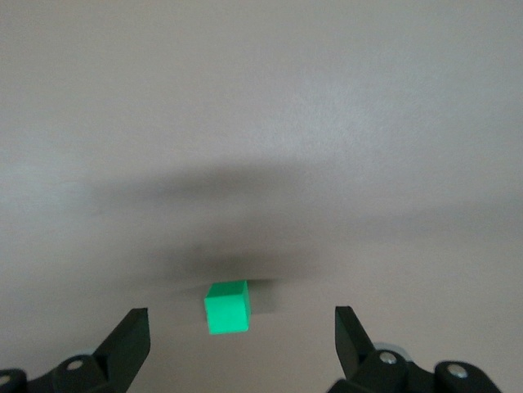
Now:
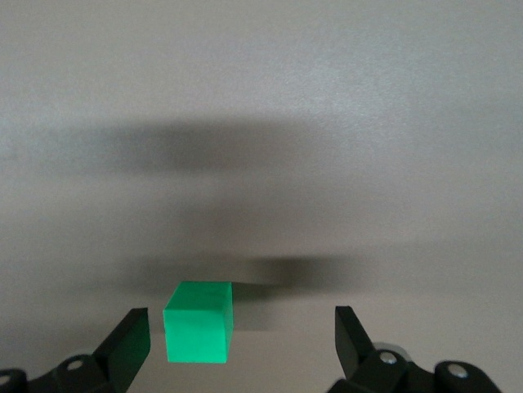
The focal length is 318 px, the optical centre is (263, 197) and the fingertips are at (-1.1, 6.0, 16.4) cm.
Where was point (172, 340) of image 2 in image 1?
[211, 317]
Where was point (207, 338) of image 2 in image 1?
[233, 316]
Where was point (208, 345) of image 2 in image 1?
[235, 320]
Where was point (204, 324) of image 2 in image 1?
[231, 307]
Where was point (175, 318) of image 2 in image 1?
[212, 303]
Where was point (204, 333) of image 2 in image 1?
[232, 313]
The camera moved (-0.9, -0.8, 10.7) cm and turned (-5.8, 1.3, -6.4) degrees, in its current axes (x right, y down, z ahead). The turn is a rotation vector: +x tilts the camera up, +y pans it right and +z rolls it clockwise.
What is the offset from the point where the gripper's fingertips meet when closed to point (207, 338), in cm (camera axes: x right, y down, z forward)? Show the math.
Same point in image 1: (233, 316)
Lens distortion: small
Without the rotation = (233, 316) rotated by (5.8, -1.3, 6.4) degrees = (216, 277)
Disparity in y = 277 - 338 = -61 px
Pixels from centre = 277 - 197 = 80 px
Depth = (focal length * move down - pixels from centre * move ahead) / disparity = (318 * (-0.8) - 80 * 10.7) / (-61) = (-254.4 - 856) / (-61) = -1110.4 / (-61) = 18.2 cm
Right of the camera = (x - centre x) * depth / focal length = (207 - 263) * 18.2 / 318 = -3.2 cm
Down from the camera = (y - centre y) * depth / focal length = (338 - 197) * 18.2 / 318 = 8.1 cm
From the fingertips = (right, down, depth) - fingertips = (-3.2, 8.1, 18.2) - (-1.1, 6.0, 16.4) = (-2.1, 2.1, 1.8) cm
Is that point where the fingertips would close? no
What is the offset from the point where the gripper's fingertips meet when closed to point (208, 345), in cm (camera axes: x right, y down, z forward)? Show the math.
Same point in image 1: (235, 320)
Lens distortion: small
Without the rotation = (235, 320) rotated by (5.8, -1.3, 6.4) degrees = (217, 280)
Disparity in y = 280 - 345 = -65 px
Pixels from centre = 280 - 197 = 83 px
Depth = (focal length * move down - pixels from centre * move ahead) / disparity = (318 * (-0.8) - 83 * 10.7) / (-65) = (-254.4 - 888.1) / (-65) = -1142.5 / (-65) = 17.6 cm
Right of the camera = (x - centre x) * depth / focal length = (208 - 263) * 17.6 / 318 = -3.0 cm
Down from the camera = (y - centre y) * depth / focal length = (345 - 197) * 17.6 / 318 = 8.2 cm
From the fingertips = (right, down, depth) - fingertips = (-3.0, 8.2, 17.6) - (-1.1, 6.0, 16.4) = (-1.9, 2.2, 1.2) cm
Is that point where the fingertips would close? no
